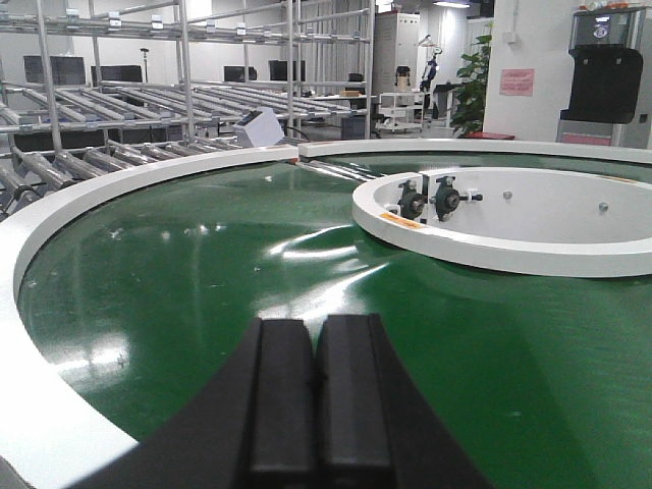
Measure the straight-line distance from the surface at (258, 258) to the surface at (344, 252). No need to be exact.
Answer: 5 inches.
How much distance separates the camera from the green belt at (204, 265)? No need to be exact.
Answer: 26 inches.
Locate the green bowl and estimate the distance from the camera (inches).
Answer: I'd need a view that shows the green bowl, and this one doesn't.
